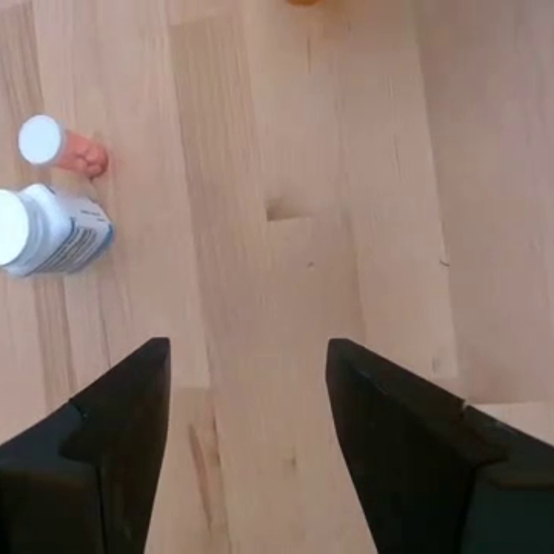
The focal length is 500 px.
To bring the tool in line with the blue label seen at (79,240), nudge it left.
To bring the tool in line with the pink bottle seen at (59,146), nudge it left.
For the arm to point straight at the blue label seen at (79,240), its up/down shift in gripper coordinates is 1 inch down.
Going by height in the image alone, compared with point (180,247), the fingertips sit lower.
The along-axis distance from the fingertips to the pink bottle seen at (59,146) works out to 7 inches.
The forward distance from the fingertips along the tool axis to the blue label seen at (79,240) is 7 inches.
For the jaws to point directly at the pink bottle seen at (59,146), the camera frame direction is up.
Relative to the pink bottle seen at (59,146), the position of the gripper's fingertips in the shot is lower.
